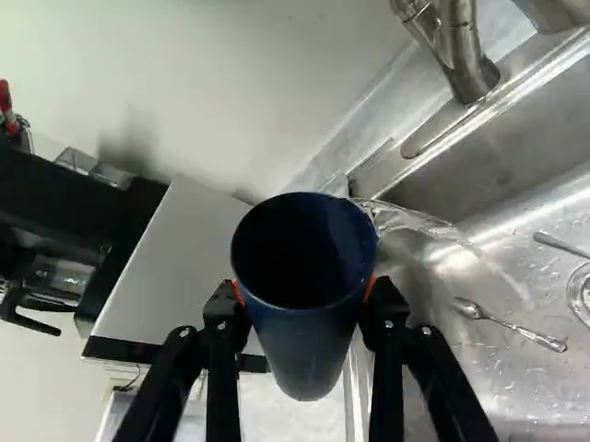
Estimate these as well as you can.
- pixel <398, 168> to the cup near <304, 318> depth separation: 29.9 cm
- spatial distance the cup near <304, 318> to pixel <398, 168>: 37.5 cm
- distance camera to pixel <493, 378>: 34.2 cm
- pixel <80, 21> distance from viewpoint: 33.9 cm
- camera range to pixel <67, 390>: 68.2 cm
